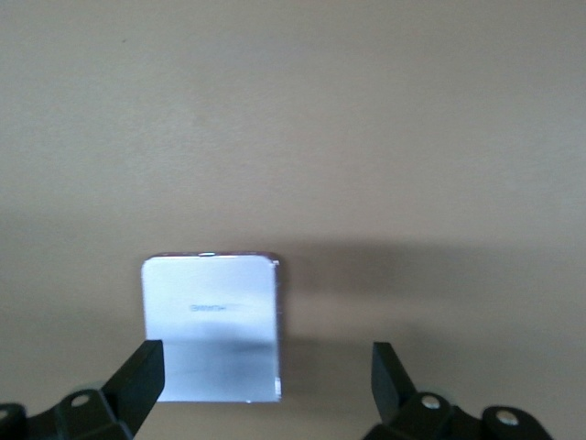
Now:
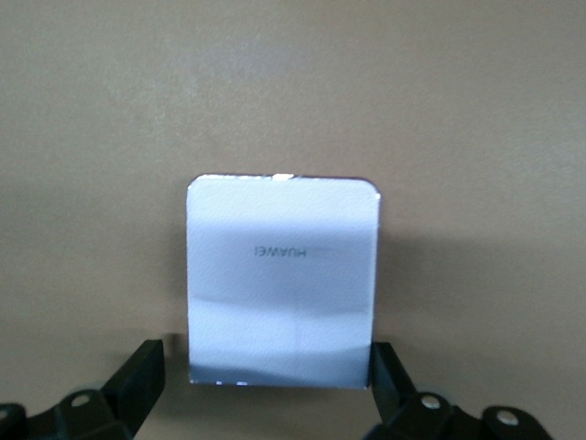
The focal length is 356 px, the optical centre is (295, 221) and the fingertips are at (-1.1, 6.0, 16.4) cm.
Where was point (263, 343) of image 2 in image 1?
[201, 372]
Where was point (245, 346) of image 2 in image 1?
[189, 375]
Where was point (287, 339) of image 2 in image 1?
[217, 369]
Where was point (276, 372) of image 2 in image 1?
[213, 392]
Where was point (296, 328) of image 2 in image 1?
[223, 361]
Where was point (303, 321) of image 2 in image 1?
[227, 355]
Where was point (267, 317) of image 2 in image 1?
[203, 354]
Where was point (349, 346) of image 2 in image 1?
[262, 372]
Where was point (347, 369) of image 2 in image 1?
[262, 389]
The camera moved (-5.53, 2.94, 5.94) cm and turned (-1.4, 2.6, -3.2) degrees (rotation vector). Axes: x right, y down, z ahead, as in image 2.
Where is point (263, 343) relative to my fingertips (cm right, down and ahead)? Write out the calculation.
Same point in image 1: (201, 372)
Lens distortion: small
Without the rotation = (201, 372) rotated by (1.4, -2.6, 3.2) degrees = (176, 358)
Disparity in x = 176 - 263 = -87 px
Pixels from centre = 176 - 295 = -119 px
Depth = (focal length * move right - pixels from centre * move ahead) / disparity = (356 * (-5.53) - (-119) * 5.94) / (-87) = (-1968.68 - (-706.86)) / (-87) = -1261.82 / (-87) = 14.5 cm
Right of the camera = (x - centre x) * depth / focal length = (263 - 295) * 14.5 / 356 = -1.3 cm
Down from the camera = (y - centre y) * depth / focal length = (343 - 221) * 14.5 / 356 = 5.0 cm
Offset = (right, down, depth) - fingertips = (-1.3, 5.0, 14.5) - (-1.1, 6.0, 16.4) = (-0.2, -1.0, -1.9) cm
Between the fingers? maybe
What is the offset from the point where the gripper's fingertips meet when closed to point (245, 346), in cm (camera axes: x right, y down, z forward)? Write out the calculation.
Same point in image 1: (189, 375)
Lens distortion: small
Without the rotation = (189, 375) rotated by (1.4, -2.6, 3.2) degrees = (164, 360)
Disparity in x = 164 - 245 = -81 px
Pixels from centre = 164 - 295 = -131 px
Depth = (focal length * move right - pixels from centre * move ahead) / disparity = (356 * (-5.53) - (-131) * 5.94) / (-81) = (-1968.68 - (-778.14)) / (-81) = -1190.54 / (-81) = 14.7 cm
Right of the camera = (x - centre x) * depth / focal length = (245 - 295) * 14.7 / 356 = -2.1 cm
Down from the camera = (y - centre y) * depth / focal length = (346 - 221) * 14.7 / 356 = 5.2 cm
Offset = (right, down, depth) - fingertips = (-2.1, 5.2, 14.7) - (-1.1, 6.0, 16.4) = (-1.0, -0.8, -1.7) cm
Between the fingers? yes
